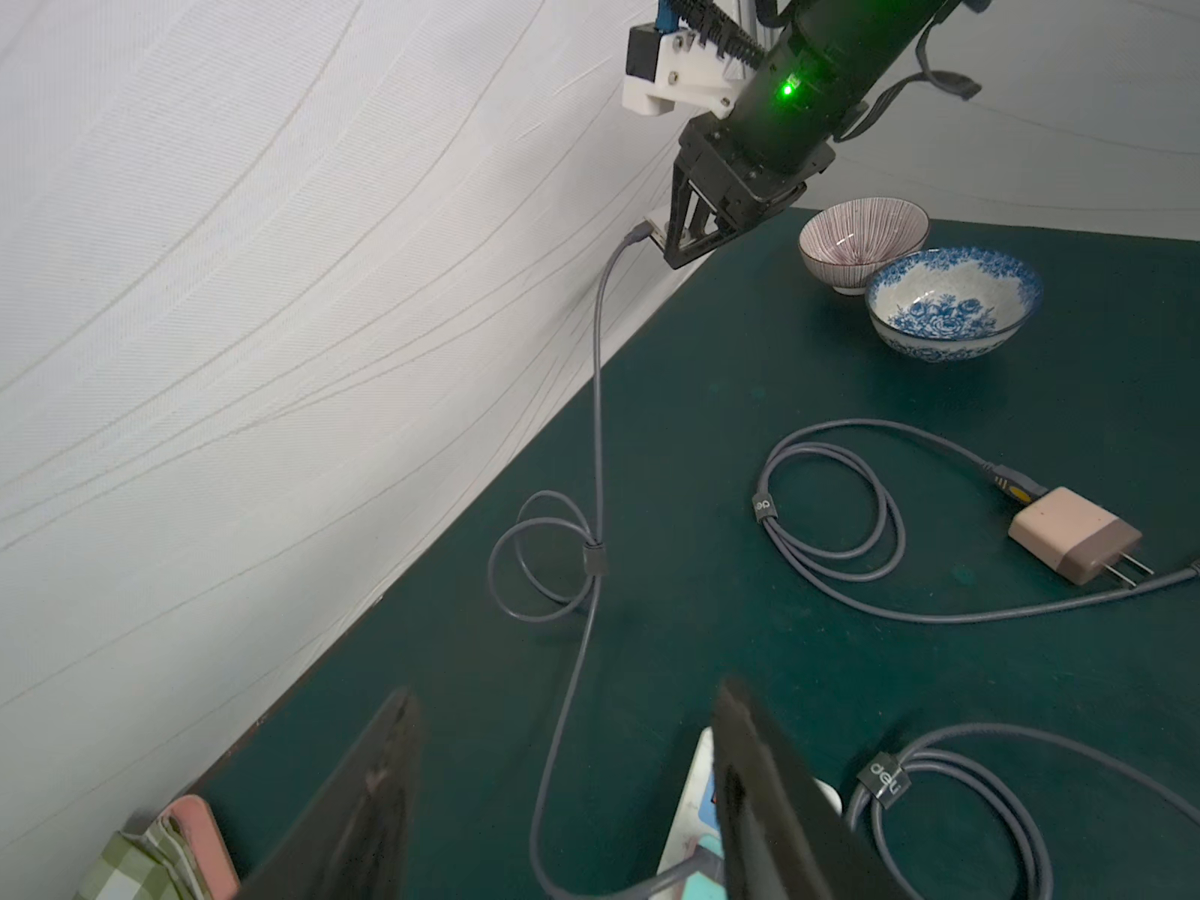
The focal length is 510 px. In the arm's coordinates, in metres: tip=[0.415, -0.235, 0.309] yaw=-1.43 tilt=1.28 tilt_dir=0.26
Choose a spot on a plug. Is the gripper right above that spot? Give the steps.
Plug: pixel (1074, 535)
Going straight down, the gripper lands at: (734, 891)
Error right in the picture: about 0.247 m
Error up in the picture: about 0.147 m
Picture right, in the arm's axes = (cos(yaw), sin(yaw)) = (cos(-1.43), sin(-1.43)) = (0.140, -0.990)
Picture up, in the arm's axes = (-sin(yaw), cos(yaw)) = (0.990, 0.140)
Move = error right * picture right + error up * picture up = 0.247 * (0.140, -0.990) + 0.147 * (0.990, 0.140) = (0.180, -0.224) m
Target = tip + move = (0.415, -0.235) + (0.180, -0.224) = (0.595, -0.459) m
Distance to move = sqrt(0.180^2 + (-0.224)^2) = 0.287 m
Lined up (within 0.02 m)? 0.287 >= 0.02, so no
